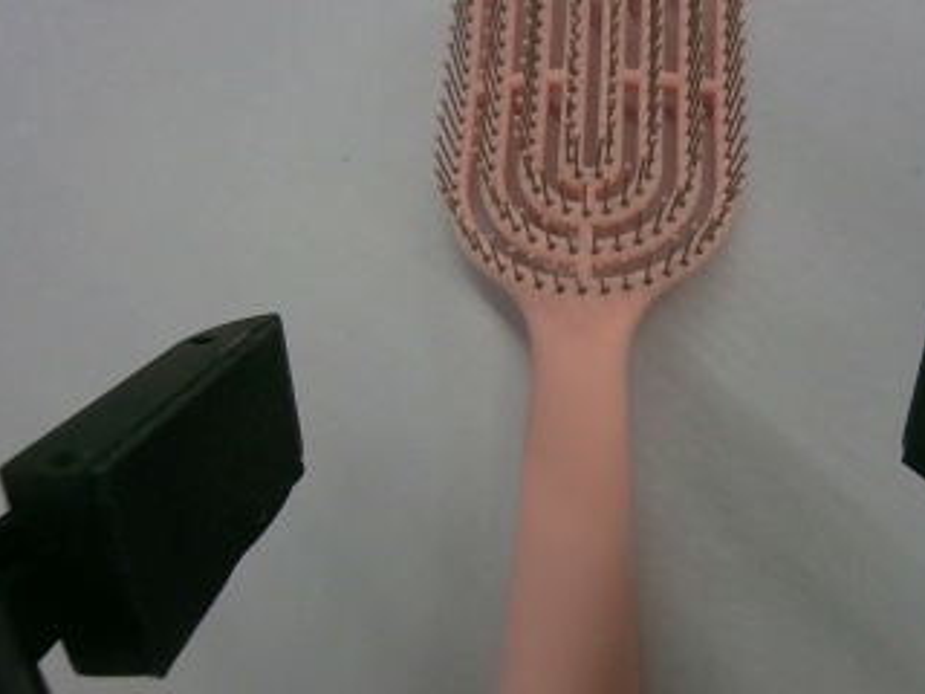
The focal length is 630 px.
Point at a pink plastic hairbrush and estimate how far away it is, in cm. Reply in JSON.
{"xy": [594, 114], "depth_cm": 15.4}
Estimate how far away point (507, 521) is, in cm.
14.8
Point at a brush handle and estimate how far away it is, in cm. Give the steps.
Location: (573, 623)
Endpoints: (521, 503), (631, 503)
Span in the image = 631 - 521 = 110 px
Real span ≈ 2.2 cm
Distance from the camera = focal length · real span / span in the image = 630 · 2.2 / 110 = 12.6 cm
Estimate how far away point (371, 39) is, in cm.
17.5
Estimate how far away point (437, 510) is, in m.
0.150
